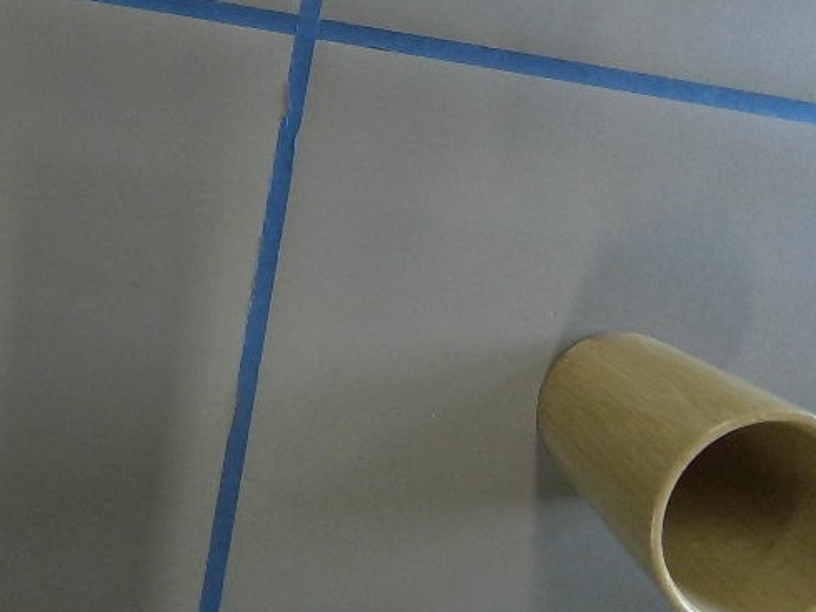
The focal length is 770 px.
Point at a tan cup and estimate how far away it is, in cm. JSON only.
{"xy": [763, 533], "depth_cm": 29.8}
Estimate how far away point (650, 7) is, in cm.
37.9
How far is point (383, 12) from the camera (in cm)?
37.7
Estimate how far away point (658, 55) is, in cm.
38.0
